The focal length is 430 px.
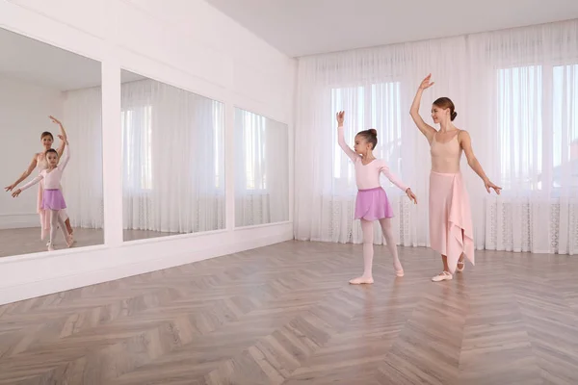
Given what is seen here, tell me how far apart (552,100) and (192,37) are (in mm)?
4759

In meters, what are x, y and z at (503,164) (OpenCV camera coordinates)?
(3.00, -0.40, 6.05)

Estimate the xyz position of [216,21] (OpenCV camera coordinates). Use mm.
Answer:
(-914, -2148, 5430)

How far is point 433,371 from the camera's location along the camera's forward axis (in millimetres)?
1844

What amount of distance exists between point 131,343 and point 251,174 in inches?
162

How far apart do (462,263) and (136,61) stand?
3788 millimetres

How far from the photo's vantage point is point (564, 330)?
7.89 ft

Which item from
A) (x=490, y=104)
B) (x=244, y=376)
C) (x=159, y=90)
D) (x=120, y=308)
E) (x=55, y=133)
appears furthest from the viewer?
(x=490, y=104)

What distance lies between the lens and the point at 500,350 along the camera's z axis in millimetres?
2102

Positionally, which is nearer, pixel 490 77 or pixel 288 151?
pixel 490 77

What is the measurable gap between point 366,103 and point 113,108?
4027 mm

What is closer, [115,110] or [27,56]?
[27,56]

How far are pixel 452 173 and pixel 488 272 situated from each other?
43.8 inches

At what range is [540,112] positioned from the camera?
584 centimetres

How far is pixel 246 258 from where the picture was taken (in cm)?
519

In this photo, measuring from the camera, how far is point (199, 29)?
16.9ft

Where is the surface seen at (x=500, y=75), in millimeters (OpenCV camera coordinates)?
(2974, -1646, 6078)

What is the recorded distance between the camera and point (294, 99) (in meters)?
7.48

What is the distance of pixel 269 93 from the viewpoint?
265 inches

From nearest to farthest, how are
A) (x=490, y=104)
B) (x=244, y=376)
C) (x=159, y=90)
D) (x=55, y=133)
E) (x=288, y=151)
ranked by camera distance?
(x=244, y=376) → (x=55, y=133) → (x=159, y=90) → (x=490, y=104) → (x=288, y=151)

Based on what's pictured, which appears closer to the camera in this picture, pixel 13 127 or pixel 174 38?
pixel 13 127

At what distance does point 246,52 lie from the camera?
610 centimetres

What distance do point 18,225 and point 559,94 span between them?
638 cm
